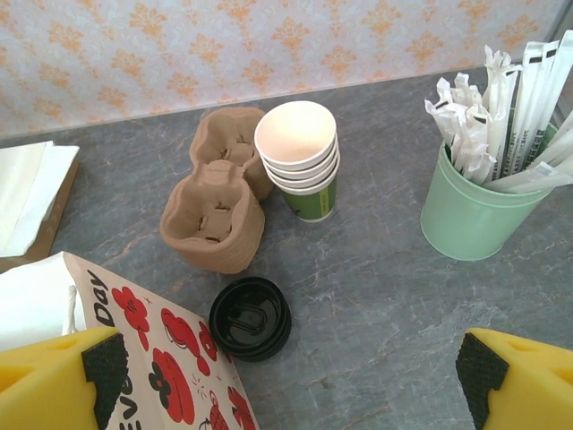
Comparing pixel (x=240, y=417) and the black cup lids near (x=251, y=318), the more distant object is the black cup lids near (x=251, y=318).
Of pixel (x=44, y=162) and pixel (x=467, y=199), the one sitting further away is pixel (x=44, y=162).
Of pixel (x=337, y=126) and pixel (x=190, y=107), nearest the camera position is pixel (x=337, y=126).
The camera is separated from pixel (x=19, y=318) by 246 mm.
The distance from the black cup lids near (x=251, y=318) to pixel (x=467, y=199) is 267 mm.
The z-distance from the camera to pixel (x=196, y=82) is 636 mm.
